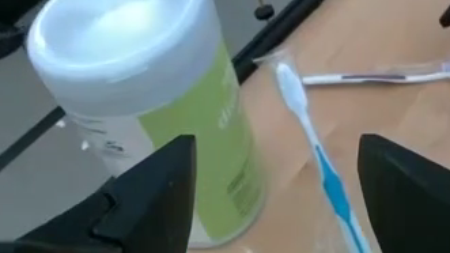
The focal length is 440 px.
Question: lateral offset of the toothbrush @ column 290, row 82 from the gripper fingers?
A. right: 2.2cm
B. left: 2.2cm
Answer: A.

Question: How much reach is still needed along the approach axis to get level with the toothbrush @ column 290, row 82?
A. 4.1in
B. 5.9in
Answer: B.

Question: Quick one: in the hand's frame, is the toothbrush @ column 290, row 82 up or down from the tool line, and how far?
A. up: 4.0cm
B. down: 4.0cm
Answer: B.

